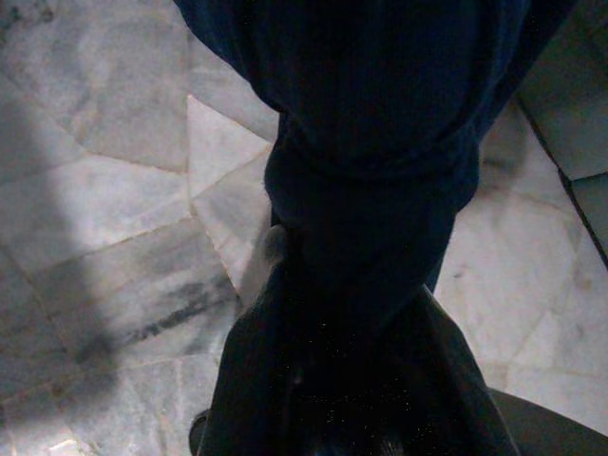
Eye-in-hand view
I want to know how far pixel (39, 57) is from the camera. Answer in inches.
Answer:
26.1 inches
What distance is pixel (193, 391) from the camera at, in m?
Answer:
0.623 metres
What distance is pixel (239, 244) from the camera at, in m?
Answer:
0.685 metres
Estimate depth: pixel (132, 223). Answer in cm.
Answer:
65.2 centimetres
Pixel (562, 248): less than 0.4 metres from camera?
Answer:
No
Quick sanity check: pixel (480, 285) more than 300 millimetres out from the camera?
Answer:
Yes
